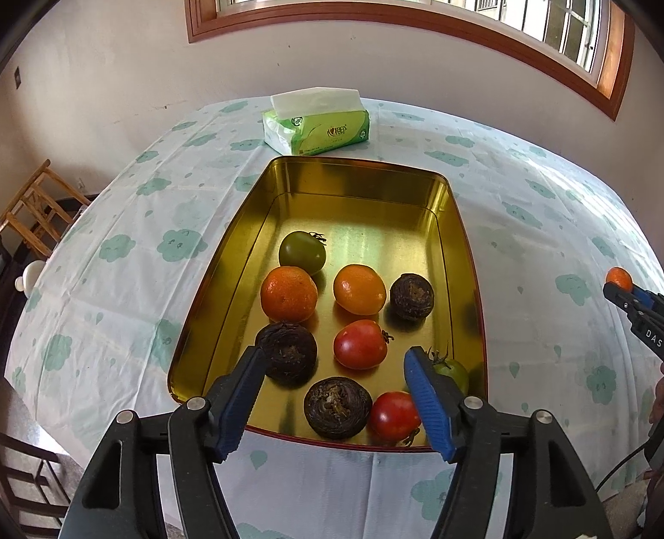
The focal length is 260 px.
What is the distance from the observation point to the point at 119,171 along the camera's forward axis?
41.30 inches

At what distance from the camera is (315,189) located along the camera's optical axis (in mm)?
275

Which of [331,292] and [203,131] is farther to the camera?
[203,131]

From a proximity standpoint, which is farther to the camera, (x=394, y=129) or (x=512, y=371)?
(x=394, y=129)

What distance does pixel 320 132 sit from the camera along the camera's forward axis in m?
0.315

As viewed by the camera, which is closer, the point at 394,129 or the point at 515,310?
the point at 515,310

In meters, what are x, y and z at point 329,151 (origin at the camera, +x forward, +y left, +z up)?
(0.351, 0.005, 0.169)

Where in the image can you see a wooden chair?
(32,214)

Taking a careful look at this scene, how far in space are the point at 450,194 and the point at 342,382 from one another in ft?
0.599

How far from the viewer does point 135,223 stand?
267 millimetres

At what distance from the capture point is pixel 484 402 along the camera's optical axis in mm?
69

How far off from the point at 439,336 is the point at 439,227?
118 mm

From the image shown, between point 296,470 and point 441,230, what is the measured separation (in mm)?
240

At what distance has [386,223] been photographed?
0.845 feet

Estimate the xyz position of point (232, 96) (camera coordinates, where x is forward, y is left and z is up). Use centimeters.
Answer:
(74.4, 35.4, 62.1)

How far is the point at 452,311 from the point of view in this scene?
0.634 ft

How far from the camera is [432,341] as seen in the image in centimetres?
18.3

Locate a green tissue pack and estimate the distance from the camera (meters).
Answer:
(317, 125), 0.309 meters

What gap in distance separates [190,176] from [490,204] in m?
0.410

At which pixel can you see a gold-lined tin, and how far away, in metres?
[370,180], 0.257 metres
